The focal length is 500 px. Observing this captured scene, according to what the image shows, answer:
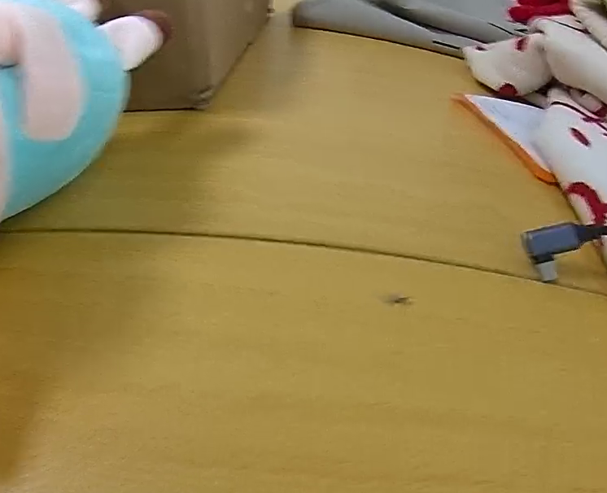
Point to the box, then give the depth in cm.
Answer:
[196, 17], 25.4 cm

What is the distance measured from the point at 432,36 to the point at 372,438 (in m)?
0.470

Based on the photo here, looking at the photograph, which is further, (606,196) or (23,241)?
(606,196)

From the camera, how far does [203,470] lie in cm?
11.5

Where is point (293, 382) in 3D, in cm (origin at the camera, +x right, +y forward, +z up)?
(-0.3, 14.0, -3.9)

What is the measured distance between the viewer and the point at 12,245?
0.185m

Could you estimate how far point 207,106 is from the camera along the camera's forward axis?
29.3cm

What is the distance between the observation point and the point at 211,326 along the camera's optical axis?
155 millimetres

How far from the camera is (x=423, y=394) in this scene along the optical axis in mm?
140

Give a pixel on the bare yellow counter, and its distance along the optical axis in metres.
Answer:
[260, 399], 0.135 metres

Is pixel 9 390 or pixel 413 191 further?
pixel 413 191

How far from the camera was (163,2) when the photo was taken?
243 millimetres

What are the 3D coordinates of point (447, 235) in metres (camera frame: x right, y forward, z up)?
(0.061, 0.207, 0.007)

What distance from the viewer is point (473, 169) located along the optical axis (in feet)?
0.862

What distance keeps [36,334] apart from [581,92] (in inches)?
15.55

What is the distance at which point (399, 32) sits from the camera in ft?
1.603

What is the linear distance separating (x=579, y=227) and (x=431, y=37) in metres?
0.364

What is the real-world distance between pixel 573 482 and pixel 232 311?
12.0cm

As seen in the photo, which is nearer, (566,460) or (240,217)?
(566,460)
